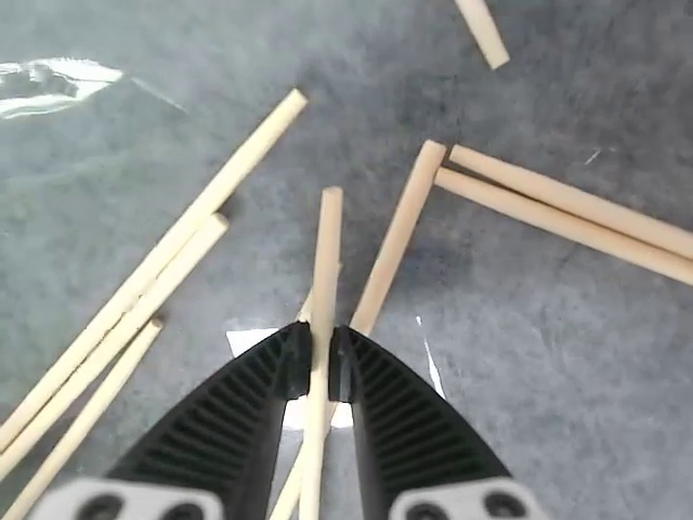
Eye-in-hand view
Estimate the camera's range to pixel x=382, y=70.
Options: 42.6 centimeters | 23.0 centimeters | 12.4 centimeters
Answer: 12.4 centimeters
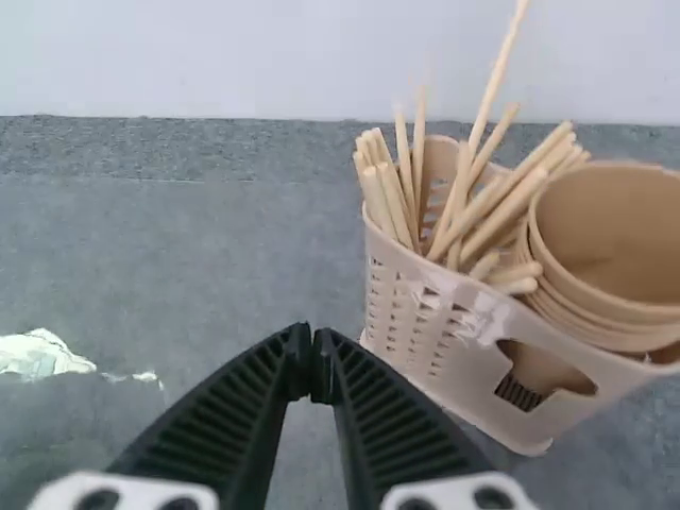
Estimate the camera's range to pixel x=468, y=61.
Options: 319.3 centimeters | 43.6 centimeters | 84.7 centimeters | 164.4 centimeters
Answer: 43.6 centimeters
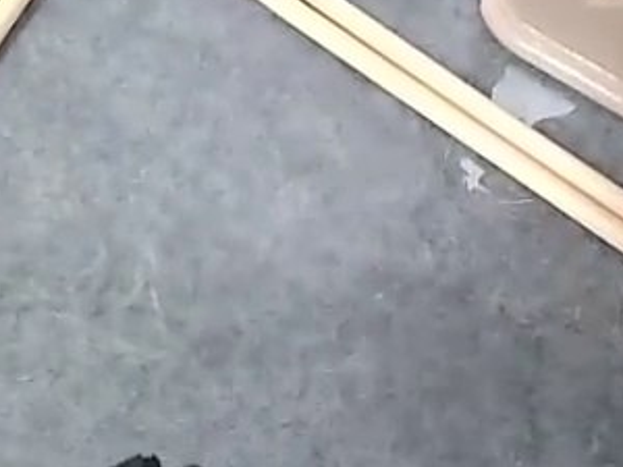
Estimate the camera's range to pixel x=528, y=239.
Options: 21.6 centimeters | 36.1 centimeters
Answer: 21.6 centimeters
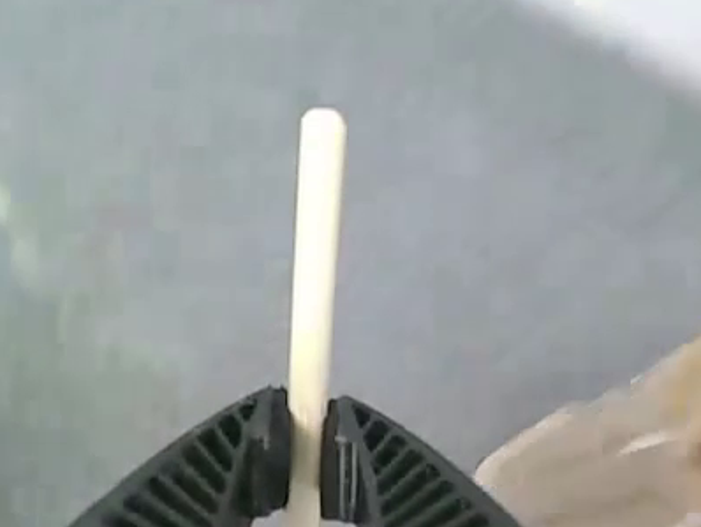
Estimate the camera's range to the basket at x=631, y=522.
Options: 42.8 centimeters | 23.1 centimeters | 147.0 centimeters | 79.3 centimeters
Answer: 23.1 centimeters
